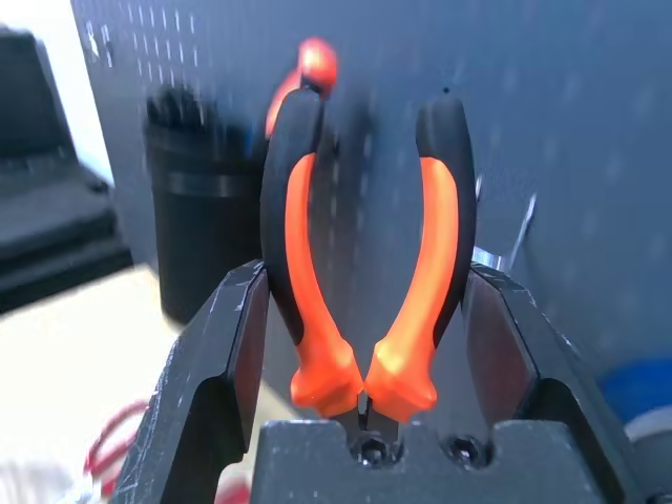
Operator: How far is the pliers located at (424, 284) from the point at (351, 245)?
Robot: 162 mm
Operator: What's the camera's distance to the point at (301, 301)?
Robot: 123 mm
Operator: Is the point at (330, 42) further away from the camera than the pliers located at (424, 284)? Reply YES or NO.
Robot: YES
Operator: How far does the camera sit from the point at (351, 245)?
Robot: 284 mm
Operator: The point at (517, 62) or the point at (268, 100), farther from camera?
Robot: the point at (268, 100)
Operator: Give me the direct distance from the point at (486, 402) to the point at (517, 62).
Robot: 138 mm
